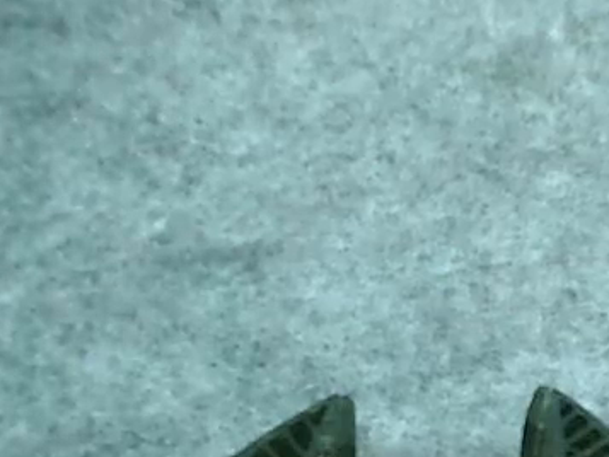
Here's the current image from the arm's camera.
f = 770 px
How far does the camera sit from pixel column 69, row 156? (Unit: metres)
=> 0.130m
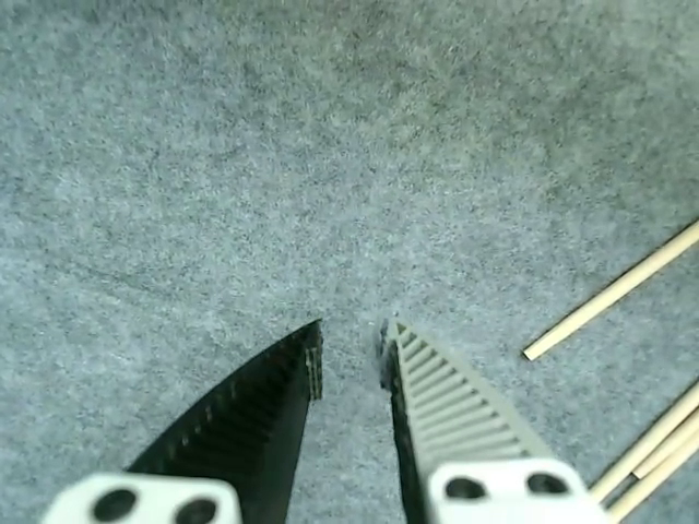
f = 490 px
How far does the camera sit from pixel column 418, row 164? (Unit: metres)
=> 0.167m
